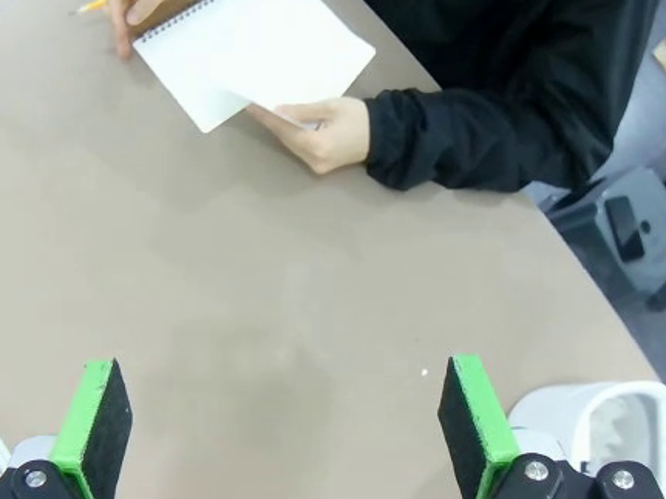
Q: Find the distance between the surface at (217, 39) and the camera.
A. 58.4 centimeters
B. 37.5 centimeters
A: A.
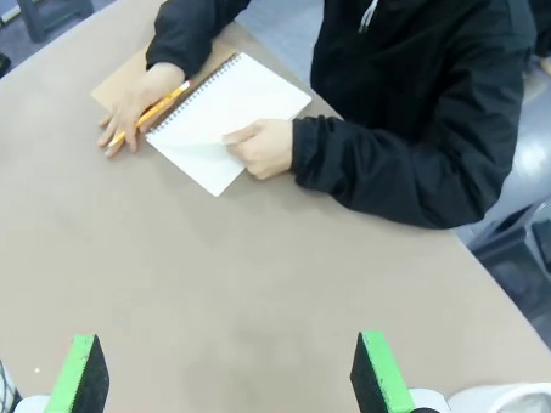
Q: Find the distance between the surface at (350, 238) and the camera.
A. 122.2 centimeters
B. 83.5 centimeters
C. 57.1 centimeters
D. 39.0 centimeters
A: C.
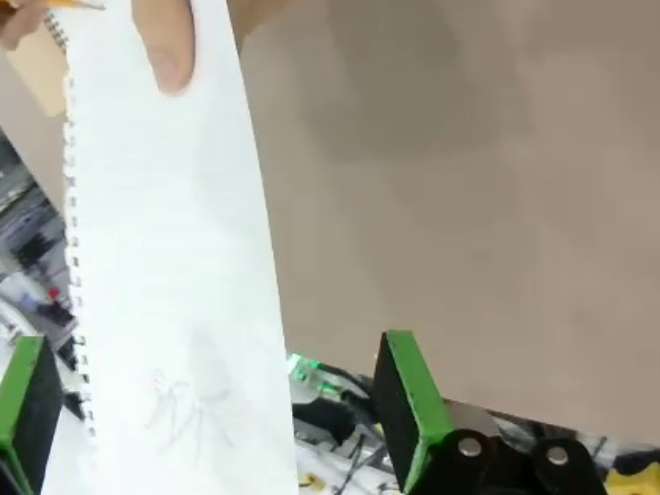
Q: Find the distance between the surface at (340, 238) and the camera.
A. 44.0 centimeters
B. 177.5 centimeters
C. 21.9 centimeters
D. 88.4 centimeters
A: A.
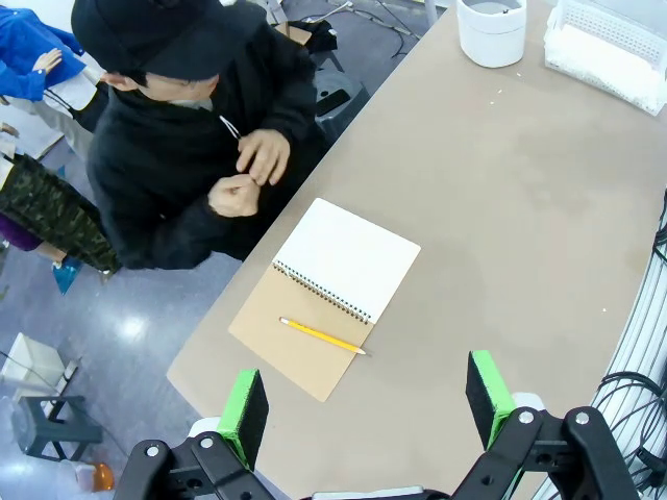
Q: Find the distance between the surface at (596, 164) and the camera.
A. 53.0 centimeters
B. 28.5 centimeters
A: A.
